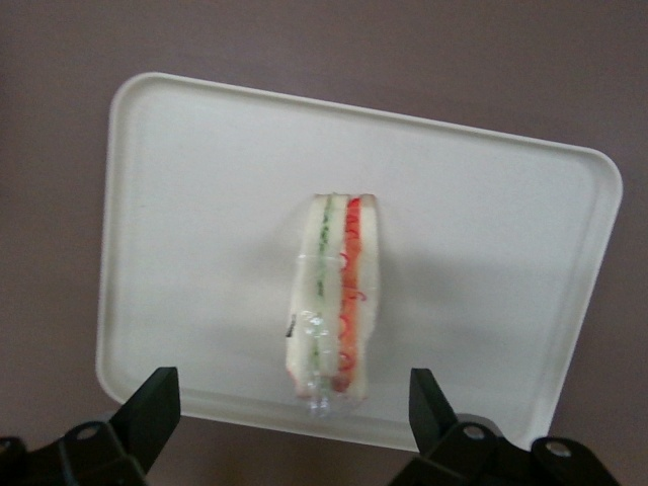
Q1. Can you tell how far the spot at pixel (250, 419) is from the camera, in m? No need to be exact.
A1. That's 0.34 meters.

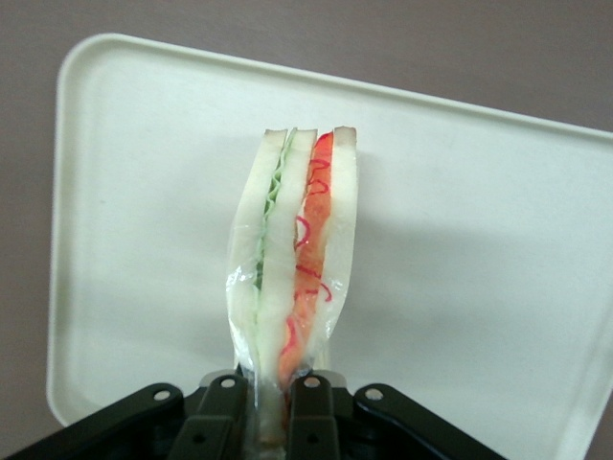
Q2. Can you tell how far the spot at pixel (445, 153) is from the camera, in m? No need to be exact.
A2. That's 0.23 meters.

